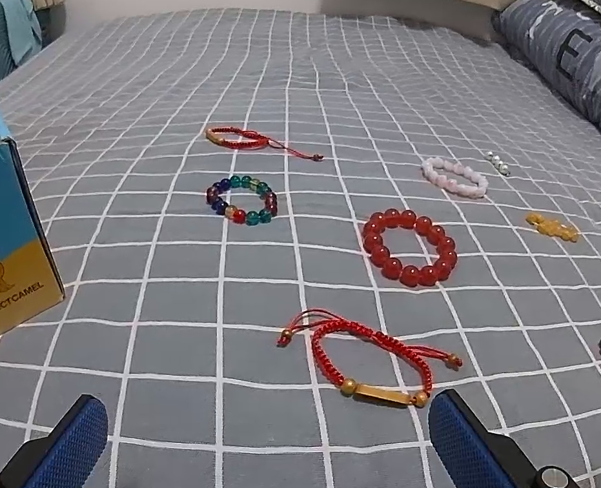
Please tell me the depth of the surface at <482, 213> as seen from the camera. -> 34.0 cm
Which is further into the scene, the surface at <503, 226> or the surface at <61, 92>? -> The surface at <61, 92>
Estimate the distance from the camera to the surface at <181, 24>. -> 96.0 cm
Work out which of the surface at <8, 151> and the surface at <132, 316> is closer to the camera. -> The surface at <8, 151>
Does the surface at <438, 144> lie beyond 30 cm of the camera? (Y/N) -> Y
